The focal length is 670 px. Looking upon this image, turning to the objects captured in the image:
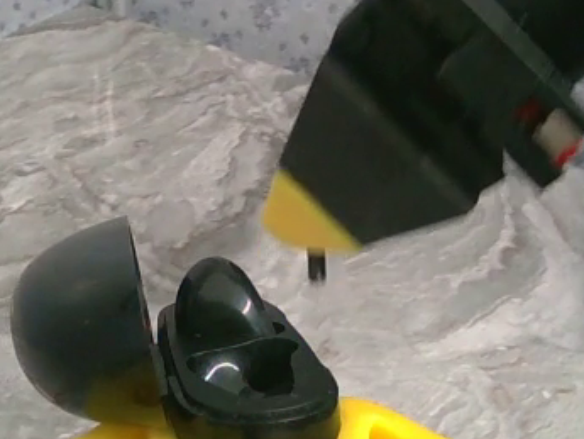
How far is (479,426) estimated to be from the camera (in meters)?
0.413

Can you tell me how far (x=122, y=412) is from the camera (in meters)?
0.074

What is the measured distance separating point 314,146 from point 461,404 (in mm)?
289

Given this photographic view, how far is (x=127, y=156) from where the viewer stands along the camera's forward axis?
1.930 feet

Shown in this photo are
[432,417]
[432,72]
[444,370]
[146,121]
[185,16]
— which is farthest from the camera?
[185,16]

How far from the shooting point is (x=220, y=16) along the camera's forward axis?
85.6 centimetres

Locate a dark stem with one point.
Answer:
(317, 270)

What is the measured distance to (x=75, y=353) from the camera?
0.235 feet

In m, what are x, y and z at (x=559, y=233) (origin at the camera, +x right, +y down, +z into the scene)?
(0.229, 0.011, 0.586)

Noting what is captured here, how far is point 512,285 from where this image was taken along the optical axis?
0.521m

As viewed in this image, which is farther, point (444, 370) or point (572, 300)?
point (572, 300)

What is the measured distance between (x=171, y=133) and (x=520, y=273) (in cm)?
33.3

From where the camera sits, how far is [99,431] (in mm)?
77

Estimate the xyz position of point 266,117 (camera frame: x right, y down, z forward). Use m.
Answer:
(-0.027, -0.104, 0.678)

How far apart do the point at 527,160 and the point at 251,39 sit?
28.49 inches

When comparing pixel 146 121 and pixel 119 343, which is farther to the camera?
pixel 146 121

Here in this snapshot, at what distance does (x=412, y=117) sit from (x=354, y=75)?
0.020 meters

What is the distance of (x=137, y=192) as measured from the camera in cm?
54.9
